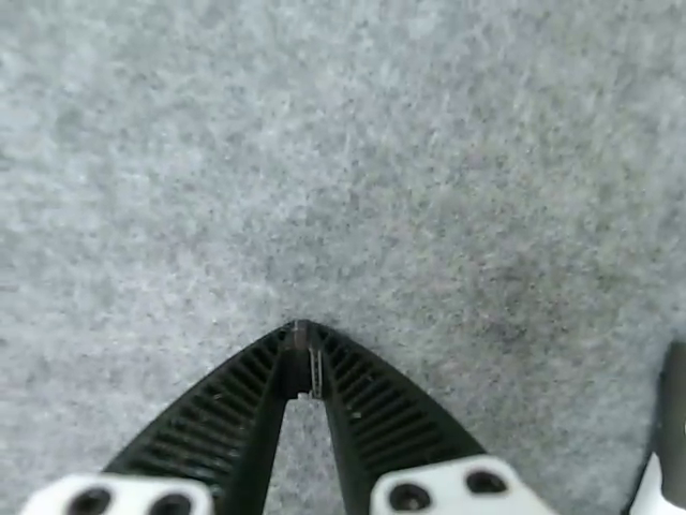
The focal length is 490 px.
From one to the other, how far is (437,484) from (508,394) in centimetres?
6.2

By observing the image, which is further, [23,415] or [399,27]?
[23,415]

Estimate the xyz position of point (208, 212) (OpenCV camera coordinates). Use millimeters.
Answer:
(-28, -9, 109)

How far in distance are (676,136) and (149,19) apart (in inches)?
4.60

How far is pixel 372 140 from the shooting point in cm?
10.7

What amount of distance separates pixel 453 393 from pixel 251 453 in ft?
0.199

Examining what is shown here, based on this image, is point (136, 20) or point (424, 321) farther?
point (424, 321)

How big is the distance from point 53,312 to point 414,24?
102mm

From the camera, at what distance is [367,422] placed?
0.089 meters

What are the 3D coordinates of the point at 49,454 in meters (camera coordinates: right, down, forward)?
(-0.072, 0.051, 0.124)

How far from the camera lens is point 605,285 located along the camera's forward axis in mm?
120

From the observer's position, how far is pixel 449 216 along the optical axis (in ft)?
0.369

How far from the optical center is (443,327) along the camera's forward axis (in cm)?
12.1

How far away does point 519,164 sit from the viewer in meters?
0.110

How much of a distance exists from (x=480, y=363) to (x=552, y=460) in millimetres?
38

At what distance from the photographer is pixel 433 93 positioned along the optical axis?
10.5 cm

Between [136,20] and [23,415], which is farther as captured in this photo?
[23,415]

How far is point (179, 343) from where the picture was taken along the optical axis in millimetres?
118

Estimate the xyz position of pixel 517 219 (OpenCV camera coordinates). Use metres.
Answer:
(0.043, -0.008, 0.114)

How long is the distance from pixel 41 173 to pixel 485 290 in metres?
0.103

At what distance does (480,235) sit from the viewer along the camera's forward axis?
0.375 feet
